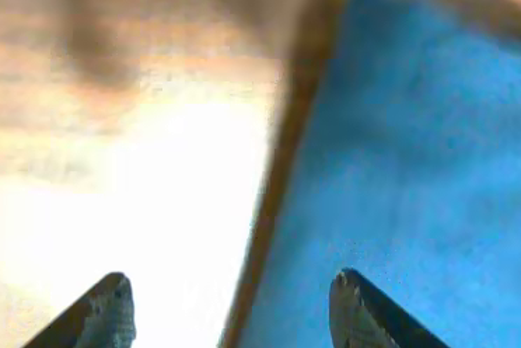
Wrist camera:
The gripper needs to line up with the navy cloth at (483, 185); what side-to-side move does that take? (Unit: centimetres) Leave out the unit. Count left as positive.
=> -8.6
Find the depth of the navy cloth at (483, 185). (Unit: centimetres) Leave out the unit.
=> 15.3
